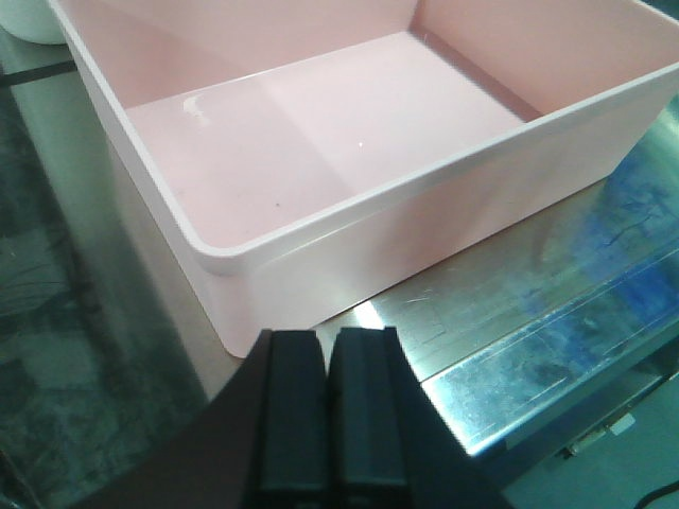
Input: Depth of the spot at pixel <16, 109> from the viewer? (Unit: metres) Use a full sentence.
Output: The image puts the spot at pixel <16, 109> at a depth of 0.368 metres.
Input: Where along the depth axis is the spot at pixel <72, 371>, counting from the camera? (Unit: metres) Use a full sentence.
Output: Looking through the camera, the spot at pixel <72, 371> is about 0.246 metres away.
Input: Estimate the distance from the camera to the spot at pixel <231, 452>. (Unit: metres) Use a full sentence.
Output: Seen from the camera, the spot at pixel <231, 452> lies at a depth of 0.072 metres.
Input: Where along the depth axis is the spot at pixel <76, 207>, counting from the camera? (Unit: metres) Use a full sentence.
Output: The spot at pixel <76, 207> lies at roughly 0.313 metres from the camera.
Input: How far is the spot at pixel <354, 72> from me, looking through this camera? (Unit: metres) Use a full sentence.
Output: From the viewpoint of this photo, the spot at pixel <354, 72> is 0.416 metres away.
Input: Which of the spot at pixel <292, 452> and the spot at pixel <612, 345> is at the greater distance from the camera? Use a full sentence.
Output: When the spot at pixel <292, 452> and the spot at pixel <612, 345> are compared by camera distance, the farther is the spot at pixel <612, 345>.
